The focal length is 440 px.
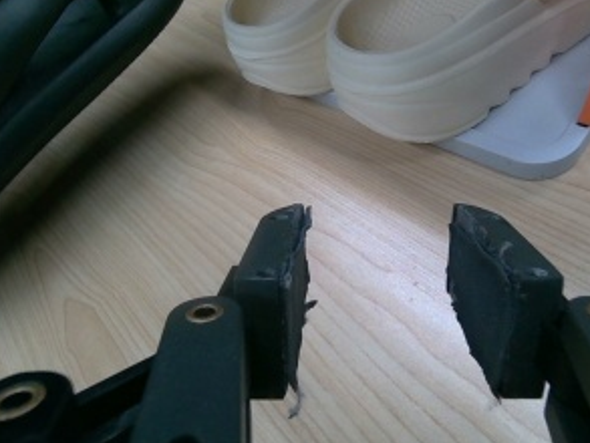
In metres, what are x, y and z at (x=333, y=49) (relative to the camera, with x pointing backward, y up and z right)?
(-0.205, 0.082, 0.018)

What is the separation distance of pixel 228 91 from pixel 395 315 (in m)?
0.21

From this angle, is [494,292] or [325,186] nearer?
[494,292]

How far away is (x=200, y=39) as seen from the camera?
0.38 m

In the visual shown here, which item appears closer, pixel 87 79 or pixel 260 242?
pixel 260 242

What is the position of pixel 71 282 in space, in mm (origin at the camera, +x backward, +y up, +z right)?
(-283, -37, -135)

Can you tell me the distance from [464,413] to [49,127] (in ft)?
0.81

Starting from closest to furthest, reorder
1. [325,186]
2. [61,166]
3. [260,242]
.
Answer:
[260,242] < [325,186] < [61,166]

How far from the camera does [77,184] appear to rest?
1.103 ft

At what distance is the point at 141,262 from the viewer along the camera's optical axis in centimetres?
26.8

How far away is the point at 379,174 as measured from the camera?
23.5cm

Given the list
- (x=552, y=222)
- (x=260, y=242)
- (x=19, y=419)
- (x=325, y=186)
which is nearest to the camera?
(x=19, y=419)

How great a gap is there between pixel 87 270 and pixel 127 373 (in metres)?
0.24

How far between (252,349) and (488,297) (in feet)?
0.14

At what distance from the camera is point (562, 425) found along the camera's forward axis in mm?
63

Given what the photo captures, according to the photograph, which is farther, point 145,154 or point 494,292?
point 145,154

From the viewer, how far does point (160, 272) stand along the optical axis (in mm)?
259

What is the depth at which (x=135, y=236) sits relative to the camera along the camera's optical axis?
28.3cm

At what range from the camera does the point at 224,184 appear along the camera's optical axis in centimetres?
27.7

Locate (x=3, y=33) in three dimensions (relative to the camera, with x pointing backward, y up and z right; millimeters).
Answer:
(-218, 88, -135)

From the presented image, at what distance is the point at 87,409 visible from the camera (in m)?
0.07

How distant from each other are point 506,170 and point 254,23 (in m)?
0.17

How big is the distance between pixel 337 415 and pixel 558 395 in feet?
0.41
